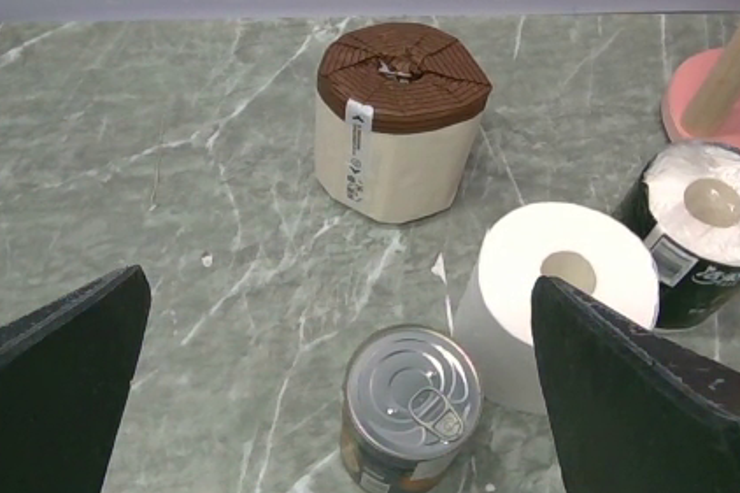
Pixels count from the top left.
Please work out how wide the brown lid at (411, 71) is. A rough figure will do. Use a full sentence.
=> The brown lid at (411, 71) has a width of 12cm.
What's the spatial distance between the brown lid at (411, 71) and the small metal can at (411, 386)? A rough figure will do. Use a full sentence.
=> The actual distance between the brown lid at (411, 71) and the small metal can at (411, 386) is close to 23cm.
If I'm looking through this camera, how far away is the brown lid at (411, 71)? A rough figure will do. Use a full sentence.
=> The distance from the camera to the brown lid at (411, 71) is 49cm.
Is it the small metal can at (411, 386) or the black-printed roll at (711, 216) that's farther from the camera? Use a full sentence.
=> Between the small metal can at (411, 386) and the black-printed roll at (711, 216), the one lying at greater depth is the black-printed roll.
